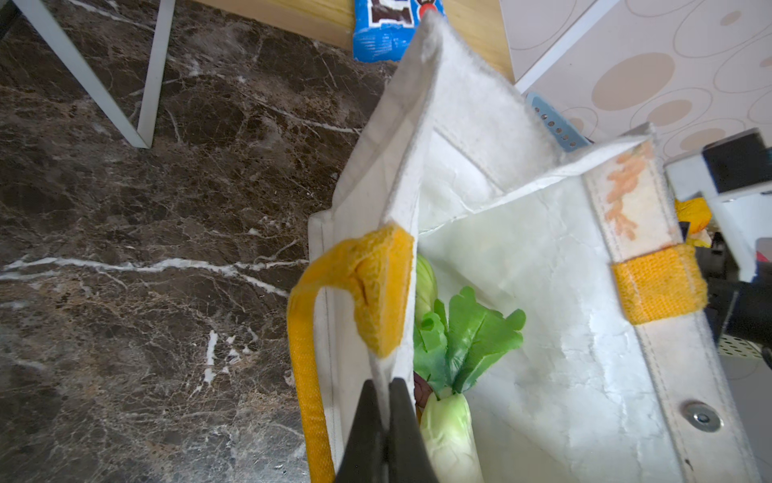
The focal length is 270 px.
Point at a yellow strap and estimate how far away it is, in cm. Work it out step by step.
Pixel: (660, 284)
Edge pixels: (651, 253), (671, 317)
Size in the image = √((671 − 651)² + (317 − 253)²) = 67 px
Real size ≈ 3.8 cm
Depth = focal length × real size ÷ size in the image = 270 × 3.8 ÷ 67 = 15.3 cm
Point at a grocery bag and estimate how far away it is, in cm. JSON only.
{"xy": [540, 225], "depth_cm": 19.8}
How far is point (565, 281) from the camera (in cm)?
20.0
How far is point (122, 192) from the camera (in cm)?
23.4
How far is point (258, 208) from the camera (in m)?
0.27
